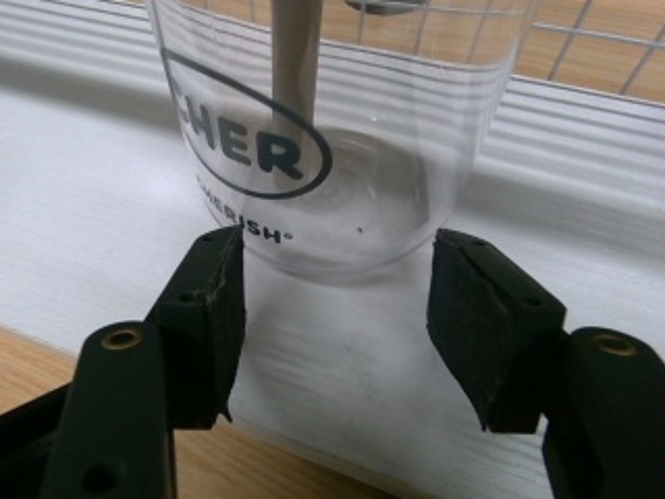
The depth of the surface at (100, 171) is 5.6 inches.
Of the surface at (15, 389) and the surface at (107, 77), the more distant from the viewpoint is the surface at (107, 77).
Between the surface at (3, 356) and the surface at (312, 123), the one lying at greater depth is the surface at (3, 356).
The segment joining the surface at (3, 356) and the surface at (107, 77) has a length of 4.3 inches.
